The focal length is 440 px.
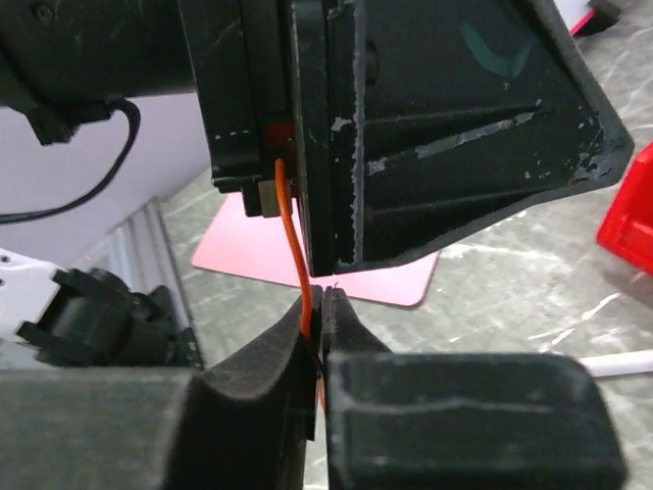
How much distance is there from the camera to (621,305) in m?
0.303

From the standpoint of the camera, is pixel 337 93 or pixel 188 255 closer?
pixel 337 93

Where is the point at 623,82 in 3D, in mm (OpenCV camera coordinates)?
(281, -154, 405)

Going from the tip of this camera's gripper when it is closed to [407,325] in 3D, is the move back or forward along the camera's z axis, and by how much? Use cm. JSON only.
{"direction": "forward", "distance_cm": 22.4}

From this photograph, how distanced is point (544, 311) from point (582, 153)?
0.257m

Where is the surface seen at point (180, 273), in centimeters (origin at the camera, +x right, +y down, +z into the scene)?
(-18.4, 3.5, 56.3)

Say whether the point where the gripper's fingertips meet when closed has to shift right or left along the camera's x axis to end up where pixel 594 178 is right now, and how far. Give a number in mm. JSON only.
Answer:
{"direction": "right", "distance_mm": 67}

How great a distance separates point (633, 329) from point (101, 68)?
13.25 inches

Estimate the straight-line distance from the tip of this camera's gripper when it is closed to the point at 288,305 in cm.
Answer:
30.3

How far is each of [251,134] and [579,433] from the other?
0.245 feet

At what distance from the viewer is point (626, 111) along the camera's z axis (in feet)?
1.265

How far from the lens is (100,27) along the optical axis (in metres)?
0.084

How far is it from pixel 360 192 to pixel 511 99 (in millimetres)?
40

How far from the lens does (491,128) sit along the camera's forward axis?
0.092 metres

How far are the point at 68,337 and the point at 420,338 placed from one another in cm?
28.6

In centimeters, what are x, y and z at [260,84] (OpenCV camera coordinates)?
(-1.2, -3.0, 8.4)

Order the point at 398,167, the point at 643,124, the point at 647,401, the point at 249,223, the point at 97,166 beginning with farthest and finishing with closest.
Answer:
1. the point at 97,166
2. the point at 249,223
3. the point at 643,124
4. the point at 647,401
5. the point at 398,167

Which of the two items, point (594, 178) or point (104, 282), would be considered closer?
point (594, 178)

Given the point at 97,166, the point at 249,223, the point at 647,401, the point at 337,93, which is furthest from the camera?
the point at 97,166

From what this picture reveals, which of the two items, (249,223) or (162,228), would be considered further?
(162,228)

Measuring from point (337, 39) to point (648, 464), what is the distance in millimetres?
307

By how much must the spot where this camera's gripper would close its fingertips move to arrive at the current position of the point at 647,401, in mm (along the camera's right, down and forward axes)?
(200, 79, 117)

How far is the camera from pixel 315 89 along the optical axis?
0.216 feet

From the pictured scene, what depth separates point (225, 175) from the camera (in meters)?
0.092

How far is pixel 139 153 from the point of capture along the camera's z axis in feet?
2.097

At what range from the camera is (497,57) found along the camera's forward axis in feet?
0.276

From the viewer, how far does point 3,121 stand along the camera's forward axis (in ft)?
1.799
